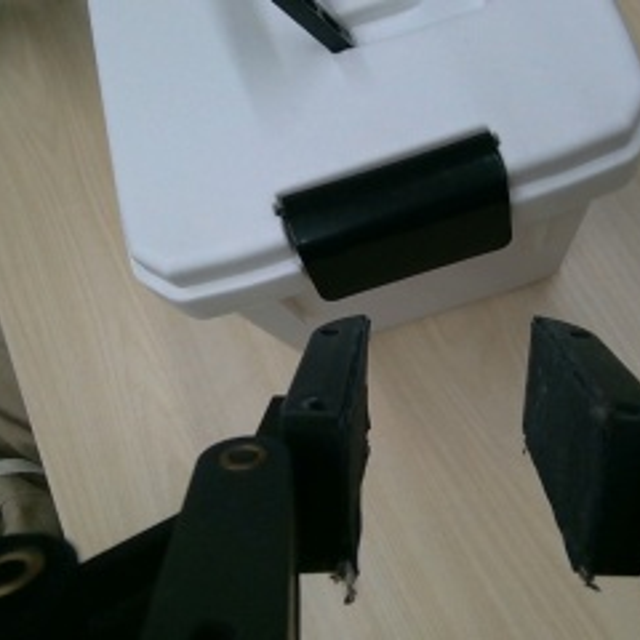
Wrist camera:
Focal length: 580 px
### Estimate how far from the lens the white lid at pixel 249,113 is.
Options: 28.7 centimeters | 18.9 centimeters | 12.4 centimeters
18.9 centimeters

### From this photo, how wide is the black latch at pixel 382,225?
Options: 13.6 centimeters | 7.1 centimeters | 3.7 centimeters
3.7 centimeters

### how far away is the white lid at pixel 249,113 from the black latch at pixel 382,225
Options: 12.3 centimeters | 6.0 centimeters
6.0 centimeters

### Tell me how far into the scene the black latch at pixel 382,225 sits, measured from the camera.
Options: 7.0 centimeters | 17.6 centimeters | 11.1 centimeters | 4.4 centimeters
17.6 centimeters

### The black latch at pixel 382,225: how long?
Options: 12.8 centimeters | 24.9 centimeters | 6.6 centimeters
6.6 centimeters

